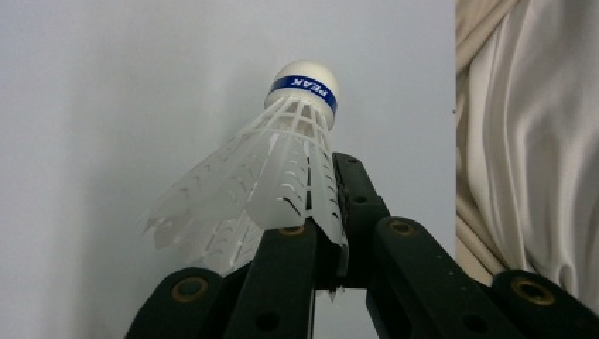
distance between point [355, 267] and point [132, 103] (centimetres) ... 16
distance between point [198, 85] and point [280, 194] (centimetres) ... 12
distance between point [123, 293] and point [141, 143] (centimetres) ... 8
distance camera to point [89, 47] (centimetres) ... 17
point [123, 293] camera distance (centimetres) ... 16
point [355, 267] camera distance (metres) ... 0.08
